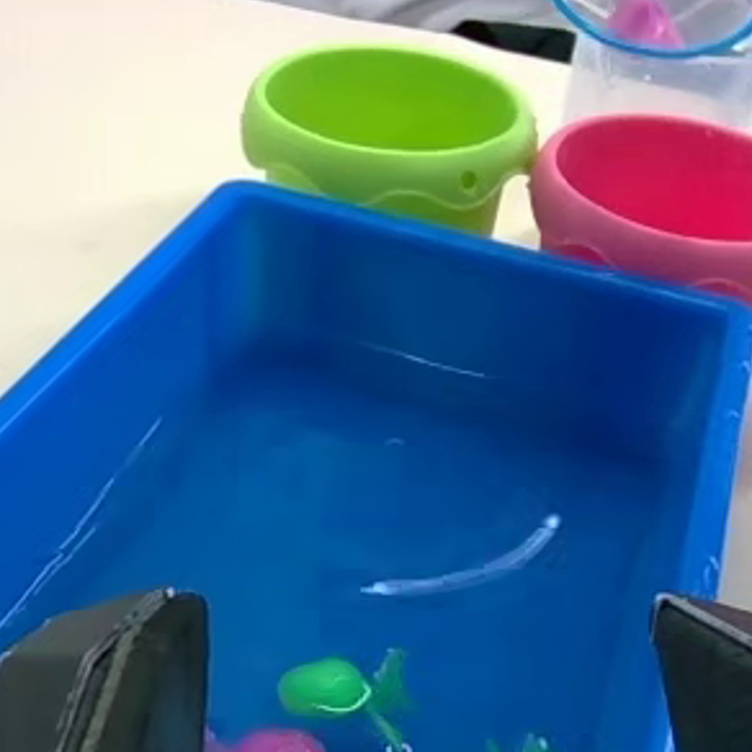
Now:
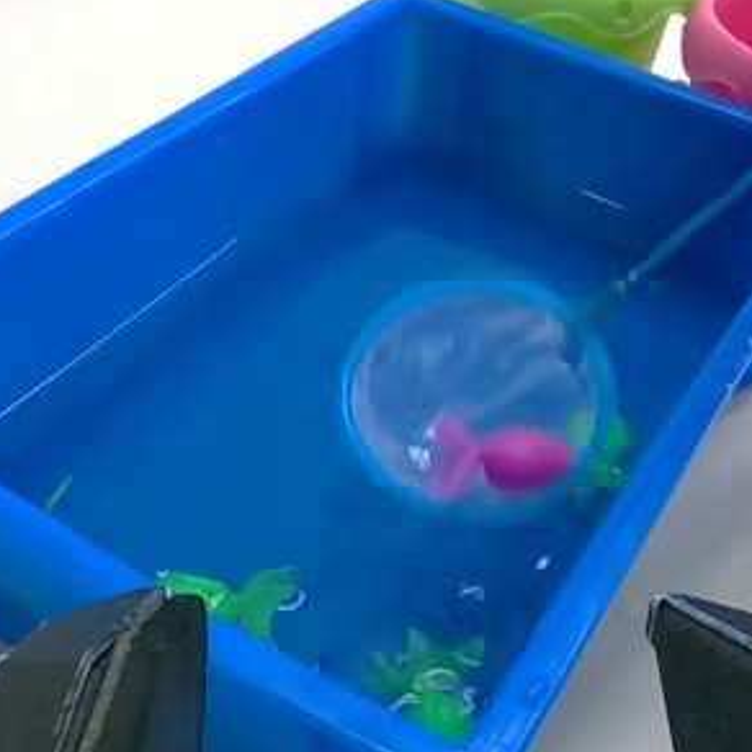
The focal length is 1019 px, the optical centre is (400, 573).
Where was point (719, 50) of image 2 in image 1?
[570, 209]
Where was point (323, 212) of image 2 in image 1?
[187, 426]
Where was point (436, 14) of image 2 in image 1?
[276, 207]
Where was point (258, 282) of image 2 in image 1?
[132, 516]
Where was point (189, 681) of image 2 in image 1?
on the gripper
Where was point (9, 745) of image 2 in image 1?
on the gripper
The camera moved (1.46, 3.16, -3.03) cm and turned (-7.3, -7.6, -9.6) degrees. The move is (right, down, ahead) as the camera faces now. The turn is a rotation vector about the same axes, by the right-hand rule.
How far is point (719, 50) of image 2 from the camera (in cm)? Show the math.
Match in image 1: (570, 209)
Lens distortion: too large to triangulate
Depth ≈ 33.0 cm
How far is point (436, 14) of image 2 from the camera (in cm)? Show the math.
Match in image 1: (276, 207)
Lens distortion: too large to triangulate
Depth ≈ 35.4 cm
